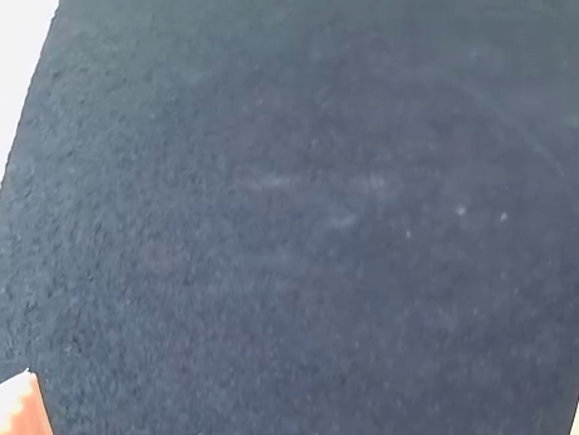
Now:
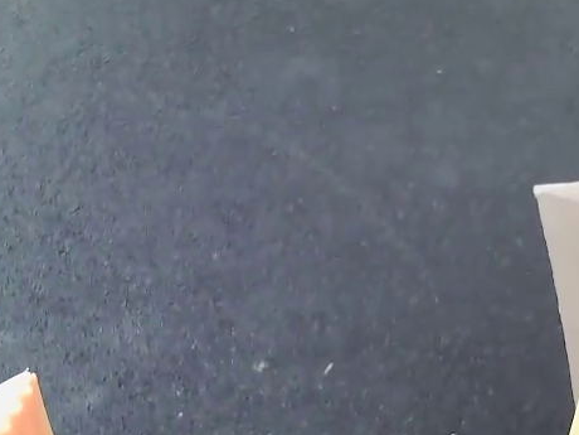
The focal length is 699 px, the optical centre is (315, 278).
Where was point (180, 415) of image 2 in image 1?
[406, 234]
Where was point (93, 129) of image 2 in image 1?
[344, 69]
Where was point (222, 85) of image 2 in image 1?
[428, 55]
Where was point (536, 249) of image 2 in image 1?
out of view
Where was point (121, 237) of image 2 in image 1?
[367, 130]
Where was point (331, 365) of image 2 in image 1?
[503, 214]
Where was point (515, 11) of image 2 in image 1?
out of view
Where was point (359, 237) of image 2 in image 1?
[518, 147]
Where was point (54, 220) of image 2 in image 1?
[320, 116]
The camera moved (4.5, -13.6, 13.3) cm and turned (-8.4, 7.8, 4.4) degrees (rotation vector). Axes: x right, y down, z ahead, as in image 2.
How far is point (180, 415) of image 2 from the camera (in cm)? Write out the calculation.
Same point in image 1: (406, 234)
Lens distortion: small
Corrected for the turn = (406, 234) rotated by (8.4, -7.8, -4.4) degrees = (303, 127)
Parallax in y = 127 - 415 = -288 px
Pixels from centre = 127 - 278 = -151 px
Depth = (focal length · move down - pixels from centre · move ahead) / parallax = (699 · (-13.6) - (-151) · 13.3) / (-288) = (-9506.4 - (-2008.3)) / (-288) = -7498.1 / (-288) = 26.0 cm
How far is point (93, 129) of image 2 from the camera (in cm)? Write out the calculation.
Same point in image 1: (344, 69)
Lens distortion: too large to triangulate
Depth by eye ≈ 28.9 cm
